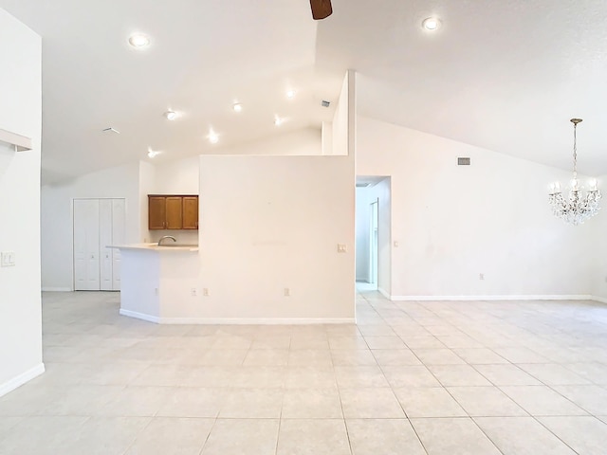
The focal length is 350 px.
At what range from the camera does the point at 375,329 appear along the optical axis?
4.59 m

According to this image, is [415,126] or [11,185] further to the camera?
[415,126]

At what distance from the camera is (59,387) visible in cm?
286

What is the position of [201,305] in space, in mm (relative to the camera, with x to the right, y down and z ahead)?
(-1440, 1105, 4879)

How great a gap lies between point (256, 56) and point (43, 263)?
22.1 ft

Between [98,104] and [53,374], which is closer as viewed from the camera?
[53,374]

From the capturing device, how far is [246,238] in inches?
192

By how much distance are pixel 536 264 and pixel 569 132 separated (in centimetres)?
264

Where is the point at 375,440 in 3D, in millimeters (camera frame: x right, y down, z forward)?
(445, 1322, 2145)

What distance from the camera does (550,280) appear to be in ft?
21.4

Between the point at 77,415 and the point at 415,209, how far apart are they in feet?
18.9

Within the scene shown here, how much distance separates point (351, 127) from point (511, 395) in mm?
3609

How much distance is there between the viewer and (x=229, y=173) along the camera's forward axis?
4.89 metres

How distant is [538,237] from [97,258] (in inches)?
350

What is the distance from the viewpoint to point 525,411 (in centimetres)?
248

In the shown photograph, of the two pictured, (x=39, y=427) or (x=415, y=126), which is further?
(x=415, y=126)

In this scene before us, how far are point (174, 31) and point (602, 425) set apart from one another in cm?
468

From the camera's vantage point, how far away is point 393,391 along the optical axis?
2.79 meters

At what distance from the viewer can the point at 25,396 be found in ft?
8.80

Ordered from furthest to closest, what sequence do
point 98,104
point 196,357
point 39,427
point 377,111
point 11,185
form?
point 377,111 > point 98,104 > point 196,357 > point 11,185 > point 39,427

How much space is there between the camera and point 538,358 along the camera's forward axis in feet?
11.6

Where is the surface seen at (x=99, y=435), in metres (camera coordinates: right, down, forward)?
(-1.30, 1.32, 2.20)

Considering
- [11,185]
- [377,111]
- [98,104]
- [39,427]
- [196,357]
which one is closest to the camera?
[39,427]
